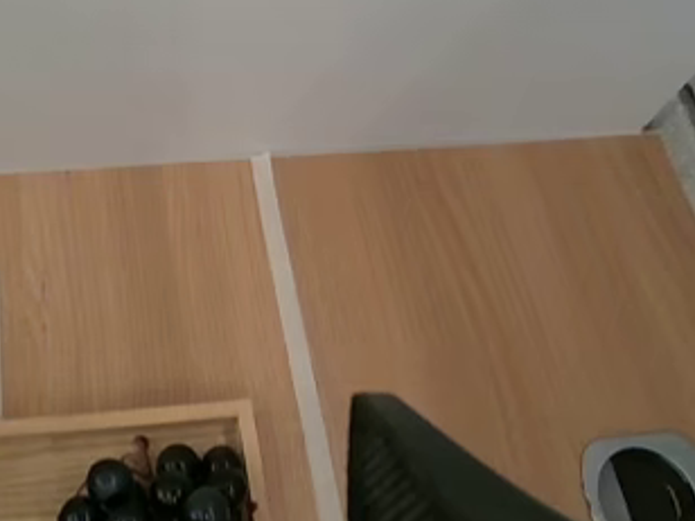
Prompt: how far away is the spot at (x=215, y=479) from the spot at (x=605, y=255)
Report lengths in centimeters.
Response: around 28.4 cm

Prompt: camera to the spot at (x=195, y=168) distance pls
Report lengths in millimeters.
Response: around 517 mm

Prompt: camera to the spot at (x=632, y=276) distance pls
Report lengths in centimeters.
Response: around 55.5 cm

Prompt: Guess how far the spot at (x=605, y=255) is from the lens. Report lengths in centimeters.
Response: around 55.7 cm

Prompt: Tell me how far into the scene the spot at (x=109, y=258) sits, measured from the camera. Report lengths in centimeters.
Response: around 47.9 cm

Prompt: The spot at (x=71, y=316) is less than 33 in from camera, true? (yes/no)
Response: yes

